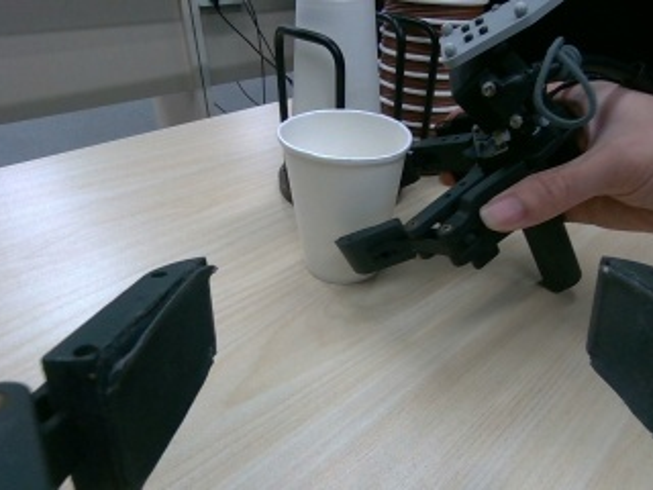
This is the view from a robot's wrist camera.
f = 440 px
**Question:** How far is point <574, 301> from the cup at <343, 188> in cm?
**Answer:** approx. 16.3 cm

**Question:** Checking: how far is point <103, 470> from my camera right now in cm?
**Answer:** approx. 6.5 cm

**Question:** Depth of the cup at <343, 188> from the viewer in cm?
**Answer:** approx. 23.5 cm

**Question:** Which sits closer to the camera, point <184, 393> or point <623, 135>, in this frame?
**Answer:** point <184, 393>

**Question:** Check whether the distance from the camera to point <629, 117> exceeds 45 cm. True or false?
**Answer:** false

**Question:** I need to know: is point <3, 235> nearer the camera than point <409, 145> is? True or false?
**Answer:** false

